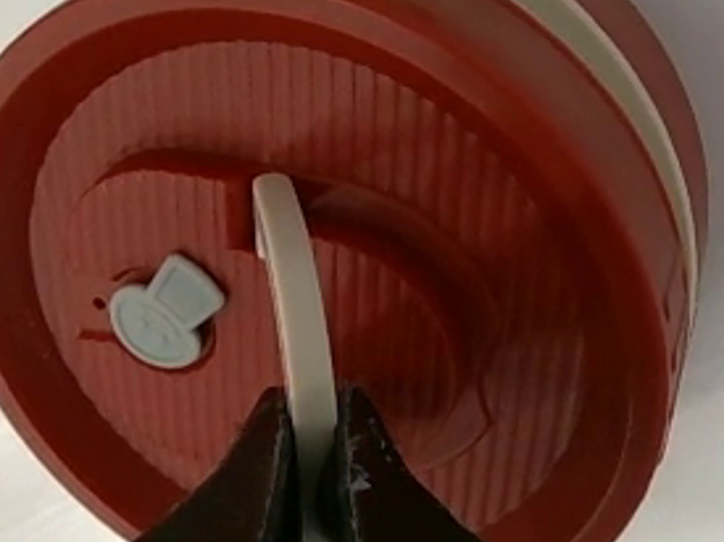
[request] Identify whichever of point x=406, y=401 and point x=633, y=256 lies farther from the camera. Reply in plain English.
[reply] Of the two, point x=406, y=401 and point x=633, y=256, the farther is point x=406, y=401.
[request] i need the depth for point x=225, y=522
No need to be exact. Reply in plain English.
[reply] Measured from the camera, point x=225, y=522 is 93 mm away.
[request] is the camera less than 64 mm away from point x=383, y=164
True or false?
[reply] false
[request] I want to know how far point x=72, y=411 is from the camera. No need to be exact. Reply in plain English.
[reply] The distance between the lens and point x=72, y=411 is 178 mm.
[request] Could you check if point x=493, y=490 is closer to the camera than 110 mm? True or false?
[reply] false
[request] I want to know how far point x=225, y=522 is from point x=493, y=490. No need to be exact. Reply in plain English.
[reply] Point x=493, y=490 lies at a distance from point x=225, y=522 of about 68 mm.
